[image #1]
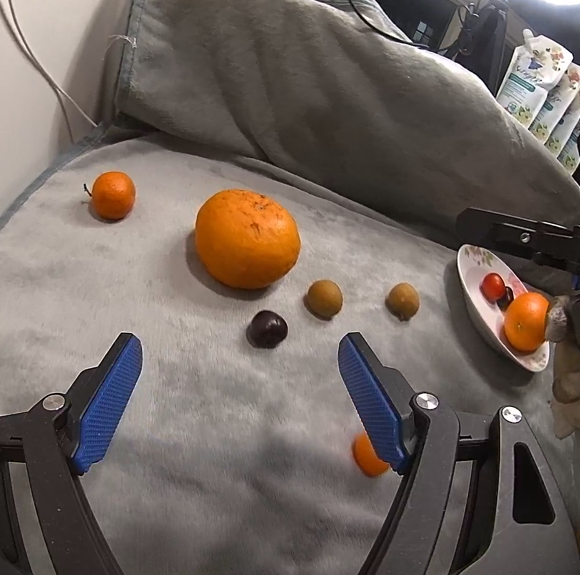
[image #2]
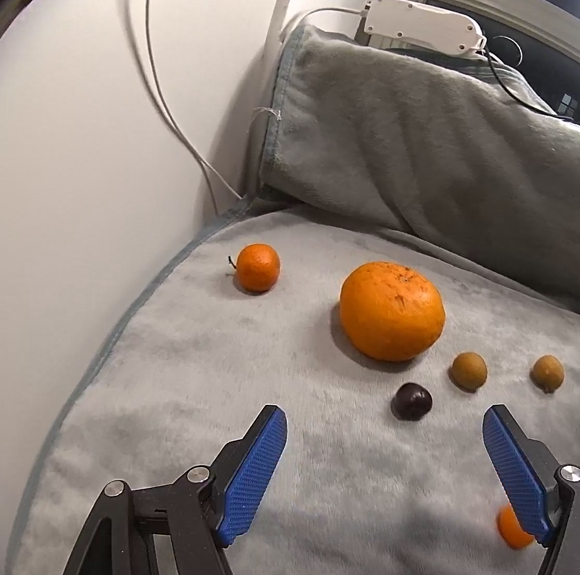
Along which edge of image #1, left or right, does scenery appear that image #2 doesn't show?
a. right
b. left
a.
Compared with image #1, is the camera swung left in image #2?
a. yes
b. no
a.
